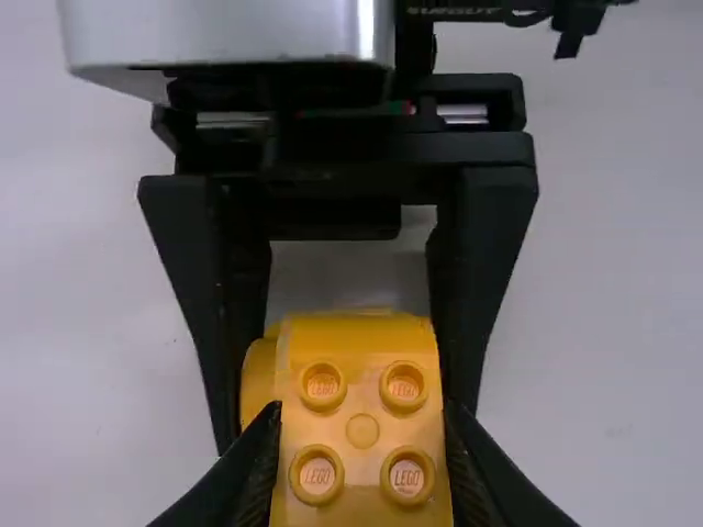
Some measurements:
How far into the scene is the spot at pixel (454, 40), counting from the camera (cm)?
Maybe 25 centimetres.
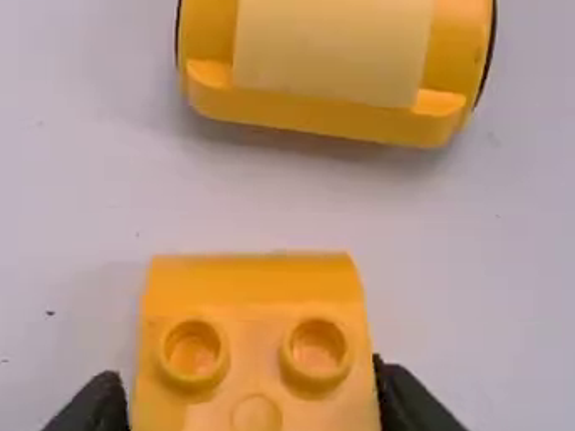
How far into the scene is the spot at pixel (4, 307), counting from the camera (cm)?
Maybe 11 centimetres.
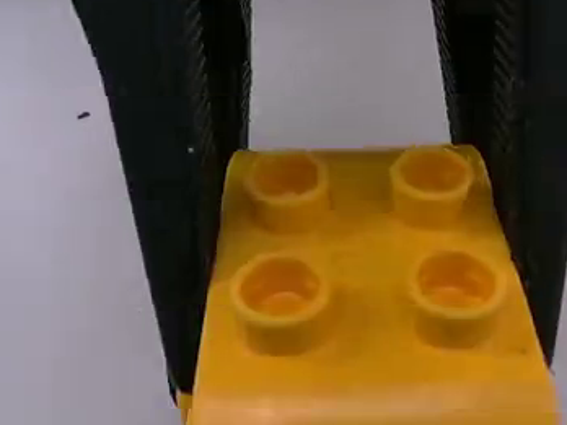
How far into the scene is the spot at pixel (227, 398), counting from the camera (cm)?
Maybe 6 centimetres.
